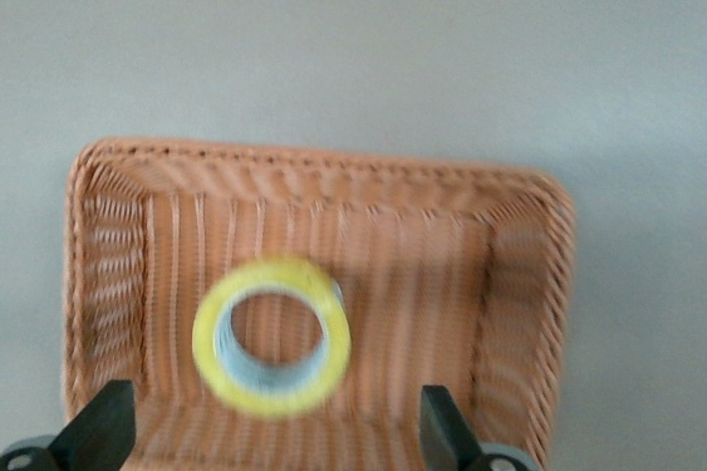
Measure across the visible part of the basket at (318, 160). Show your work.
Actual span ≈ 34.7 cm
Edges: (64, 305), (562, 346)
Apparent span = √((562 − 64)² + (346 − 305)²) = 500 px
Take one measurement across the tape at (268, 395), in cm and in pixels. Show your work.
Actual span ≈ 11.4 cm
Edges: (193, 347), (349, 330)
Apparent span = √((349 − 193)² + (347 − 330)²) = 157 px
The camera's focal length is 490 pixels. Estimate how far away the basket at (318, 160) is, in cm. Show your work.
Depth = focal length × actual span / apparent span = 490 × 34.7 / 500 = 34.0 cm
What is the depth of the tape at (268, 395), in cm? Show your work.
Depth = focal length × actual span / apparent span = 490 × 11.4 / 157 = 35.6 cm
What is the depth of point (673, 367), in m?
0.385
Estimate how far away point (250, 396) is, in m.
0.355
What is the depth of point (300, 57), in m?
0.376
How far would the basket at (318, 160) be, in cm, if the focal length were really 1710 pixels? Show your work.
Depth = focal length × actual span / apparent span = 1710 × 34.7 / 500 = 118.7 cm
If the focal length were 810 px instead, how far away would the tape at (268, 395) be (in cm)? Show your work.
Depth = focal length × actual span / apparent span = 810 × 11.4 / 157 = 58.8 cm
